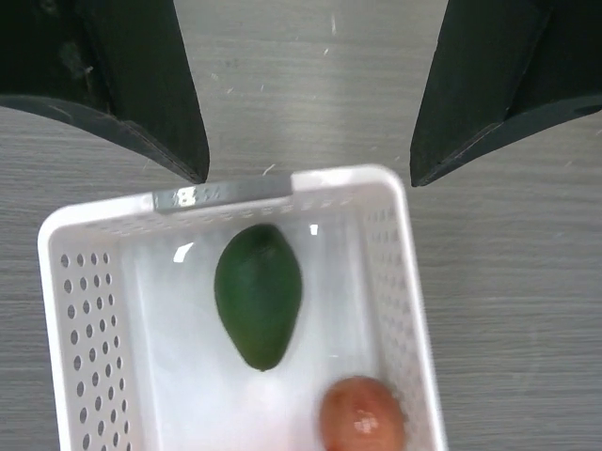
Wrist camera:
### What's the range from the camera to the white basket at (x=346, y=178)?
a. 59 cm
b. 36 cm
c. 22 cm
c

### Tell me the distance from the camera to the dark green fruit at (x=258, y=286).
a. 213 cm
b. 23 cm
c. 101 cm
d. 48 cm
b

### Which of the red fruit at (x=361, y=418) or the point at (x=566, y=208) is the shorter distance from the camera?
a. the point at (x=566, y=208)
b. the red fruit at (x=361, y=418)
b

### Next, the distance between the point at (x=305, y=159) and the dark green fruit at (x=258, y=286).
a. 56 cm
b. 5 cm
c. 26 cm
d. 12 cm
d

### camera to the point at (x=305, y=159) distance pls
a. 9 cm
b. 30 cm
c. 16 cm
b

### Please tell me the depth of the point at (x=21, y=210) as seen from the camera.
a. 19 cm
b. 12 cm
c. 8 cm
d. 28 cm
d

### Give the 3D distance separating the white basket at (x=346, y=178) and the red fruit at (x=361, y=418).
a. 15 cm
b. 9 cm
a

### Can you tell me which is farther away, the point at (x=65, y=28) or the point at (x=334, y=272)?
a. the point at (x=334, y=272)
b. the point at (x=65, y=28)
a

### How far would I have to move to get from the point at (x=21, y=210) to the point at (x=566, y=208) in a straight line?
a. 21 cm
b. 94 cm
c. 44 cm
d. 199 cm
c

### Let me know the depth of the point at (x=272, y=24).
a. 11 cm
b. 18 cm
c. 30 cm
c

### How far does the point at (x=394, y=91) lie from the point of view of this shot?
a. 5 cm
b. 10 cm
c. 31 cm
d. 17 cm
c

